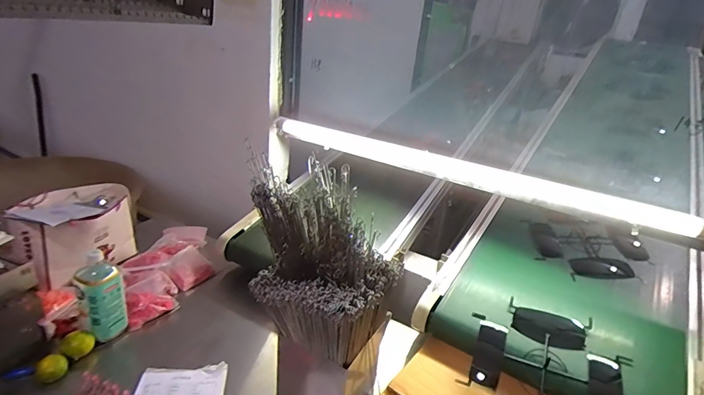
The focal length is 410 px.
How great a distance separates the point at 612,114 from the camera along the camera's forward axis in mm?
1914

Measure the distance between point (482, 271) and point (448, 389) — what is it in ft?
1.10

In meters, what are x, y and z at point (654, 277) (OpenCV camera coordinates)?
(0.774, 0.206, 1.040)

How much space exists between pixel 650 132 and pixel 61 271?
2.31 metres

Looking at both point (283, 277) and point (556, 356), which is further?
point (556, 356)

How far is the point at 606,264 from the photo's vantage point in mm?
1095

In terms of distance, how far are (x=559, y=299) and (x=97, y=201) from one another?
50.07 inches

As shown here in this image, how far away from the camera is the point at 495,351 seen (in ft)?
2.93

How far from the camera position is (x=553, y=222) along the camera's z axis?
3.999 feet

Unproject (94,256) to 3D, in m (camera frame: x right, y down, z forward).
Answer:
(-0.555, 0.127, 0.875)

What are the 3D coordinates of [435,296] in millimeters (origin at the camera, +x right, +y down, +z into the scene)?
(210, 249, 1015)

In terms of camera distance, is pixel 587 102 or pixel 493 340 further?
pixel 587 102

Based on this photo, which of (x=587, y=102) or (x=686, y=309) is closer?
(x=686, y=309)

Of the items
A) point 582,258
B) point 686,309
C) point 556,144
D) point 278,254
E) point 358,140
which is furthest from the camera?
point 556,144

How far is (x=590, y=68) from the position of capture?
7.790 feet

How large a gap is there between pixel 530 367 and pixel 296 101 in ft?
3.36

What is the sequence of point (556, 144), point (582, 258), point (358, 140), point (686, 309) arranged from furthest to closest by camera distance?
point (556, 144) → point (358, 140) → point (582, 258) → point (686, 309)

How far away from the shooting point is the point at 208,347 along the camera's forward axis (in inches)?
37.99

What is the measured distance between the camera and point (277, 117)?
136.9cm

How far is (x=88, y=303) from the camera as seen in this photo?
90.0 centimetres

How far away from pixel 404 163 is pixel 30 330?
102.2 centimetres

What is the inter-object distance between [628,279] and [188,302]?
1178 millimetres

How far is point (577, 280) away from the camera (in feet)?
3.42
